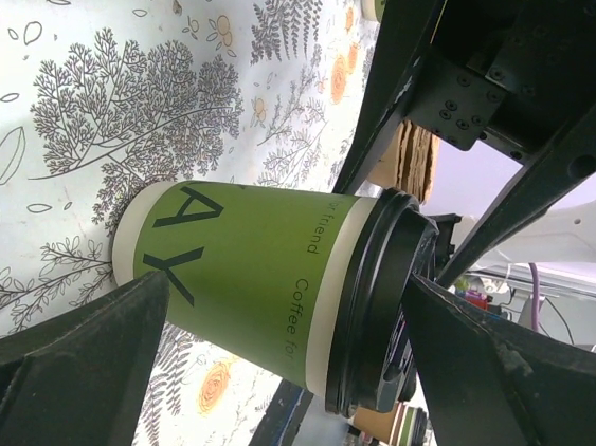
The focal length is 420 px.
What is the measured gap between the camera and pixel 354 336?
0.126 meters

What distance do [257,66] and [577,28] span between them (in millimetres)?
168

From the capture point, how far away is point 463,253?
0.183 metres

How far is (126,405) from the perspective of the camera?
0.110 m

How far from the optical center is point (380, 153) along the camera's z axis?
8.60 inches

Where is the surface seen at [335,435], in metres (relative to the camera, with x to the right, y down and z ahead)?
(0.066, 0.382, 0.732)

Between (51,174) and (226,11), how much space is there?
0.130m

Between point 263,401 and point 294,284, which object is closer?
point 294,284

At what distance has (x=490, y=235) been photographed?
17.5 cm

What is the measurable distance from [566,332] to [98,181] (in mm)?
1119

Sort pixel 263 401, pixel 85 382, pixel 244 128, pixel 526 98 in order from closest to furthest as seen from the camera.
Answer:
pixel 85 382 → pixel 526 98 → pixel 244 128 → pixel 263 401

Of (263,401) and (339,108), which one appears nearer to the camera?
(263,401)

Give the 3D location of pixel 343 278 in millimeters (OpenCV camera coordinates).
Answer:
(14, 17, 130)

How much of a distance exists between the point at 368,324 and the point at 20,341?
0.091 metres

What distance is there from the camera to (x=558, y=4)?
0.143m

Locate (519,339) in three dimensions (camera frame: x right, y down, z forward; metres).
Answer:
(0.046, 0.024, 0.086)

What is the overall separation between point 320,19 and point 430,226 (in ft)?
0.805

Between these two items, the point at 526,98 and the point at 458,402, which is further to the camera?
the point at 526,98

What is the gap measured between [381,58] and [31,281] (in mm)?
161

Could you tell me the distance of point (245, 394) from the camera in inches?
13.18

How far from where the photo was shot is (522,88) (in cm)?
17.4

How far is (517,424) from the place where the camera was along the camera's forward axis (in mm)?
75

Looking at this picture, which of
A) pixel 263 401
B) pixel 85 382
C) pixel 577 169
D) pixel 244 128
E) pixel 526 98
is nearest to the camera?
pixel 85 382
